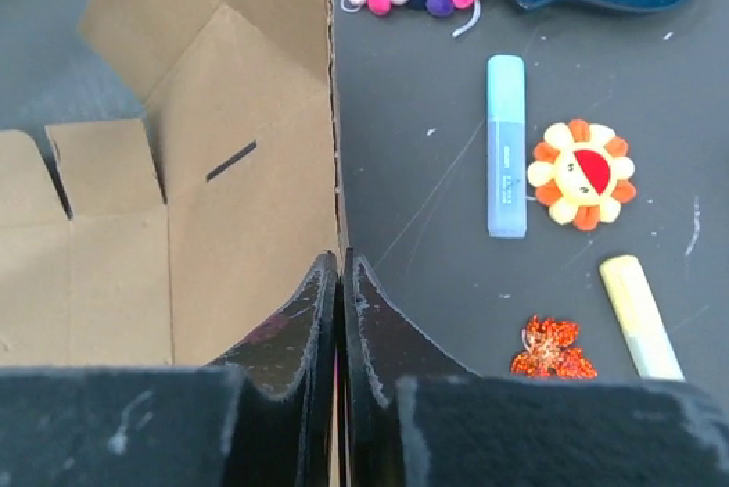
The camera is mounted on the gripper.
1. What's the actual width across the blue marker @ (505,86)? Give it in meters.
0.022
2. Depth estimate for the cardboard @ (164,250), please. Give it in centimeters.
32.0
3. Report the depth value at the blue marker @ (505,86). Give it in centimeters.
34.5
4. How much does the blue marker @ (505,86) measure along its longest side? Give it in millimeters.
117
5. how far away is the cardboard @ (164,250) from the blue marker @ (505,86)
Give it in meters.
0.233
